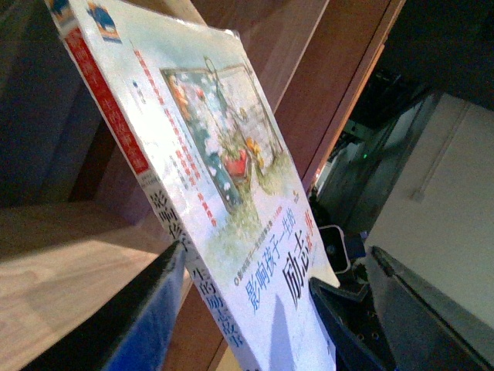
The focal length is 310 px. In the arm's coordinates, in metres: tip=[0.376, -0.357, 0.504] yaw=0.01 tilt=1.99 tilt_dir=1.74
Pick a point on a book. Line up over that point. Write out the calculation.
Book: pixel (172, 83)
Where the gripper would land: below the picture
Offset right in the picture ≈ -0.062 m
Offset up in the picture ≈ 0.037 m
Picture right, in the arm's axes = (cos(yaw), sin(yaw)) = (cos(0.01), sin(0.01)) = (1.000, 0.010)
Picture up, in the arm's axes = (-sin(yaw), cos(yaw)) = (-0.010, 1.000)
Move = offset right × picture right + offset up × picture up = -0.062 × (1.000, 0.010) + 0.037 × (-0.010, 1.000) = (-0.062, 0.036) m
New position = tip + move = (0.376, -0.357) + (-0.062, 0.036) = (0.314, -0.321) m
Length of the move = √((-0.062)² + 0.036²) = 0.072 m
Lined up before moving (within 0.02 m)? 0.072 ≥ 0.02, so no
